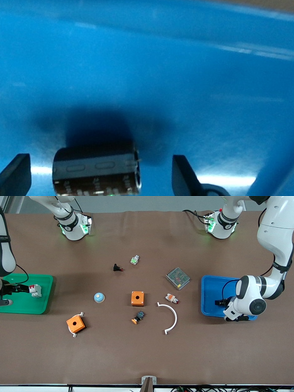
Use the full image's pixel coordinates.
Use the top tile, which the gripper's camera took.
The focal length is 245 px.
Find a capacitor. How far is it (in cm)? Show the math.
Pixel: (97, 170)
Opposite edges: (52, 174), (139, 165)
Size in the image = √((139 - 52)² + (174 - 165)²) = 87 px
True size ≈ 4.9 cm
Depth = focal length × true size / size in the image = 245 × 4.9 / 87 = 13.8 cm
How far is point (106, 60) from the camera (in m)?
0.13
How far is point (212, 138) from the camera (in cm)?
15.0
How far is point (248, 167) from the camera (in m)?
0.16
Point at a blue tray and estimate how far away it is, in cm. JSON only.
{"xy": [196, 80], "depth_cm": 13.0}
